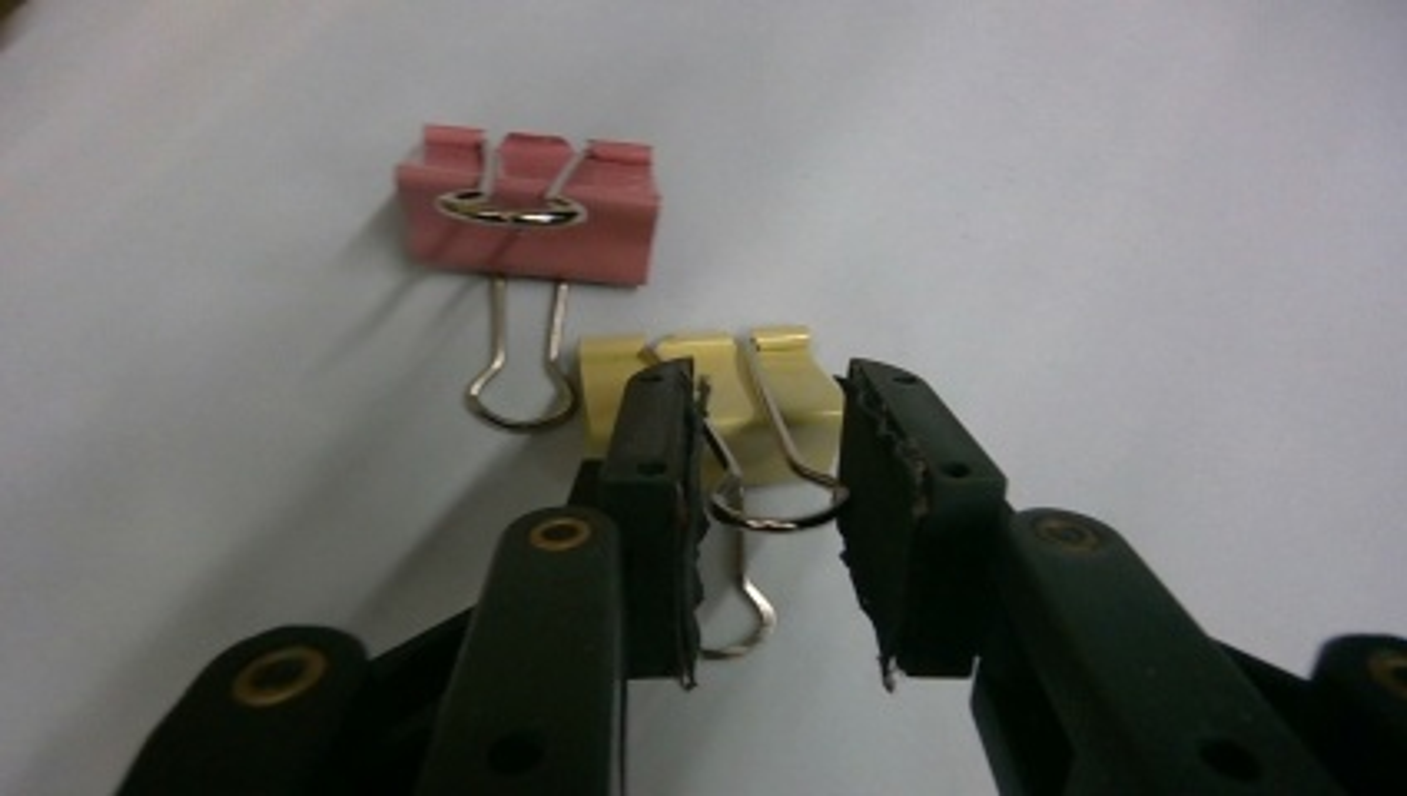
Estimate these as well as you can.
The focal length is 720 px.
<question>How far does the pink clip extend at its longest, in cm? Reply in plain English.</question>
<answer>Probably 4.0 centimeters.</answer>
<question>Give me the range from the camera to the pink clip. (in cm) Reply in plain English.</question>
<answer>It's 11.5 centimeters away.</answer>
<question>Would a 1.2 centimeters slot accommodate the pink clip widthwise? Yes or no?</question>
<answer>No</answer>
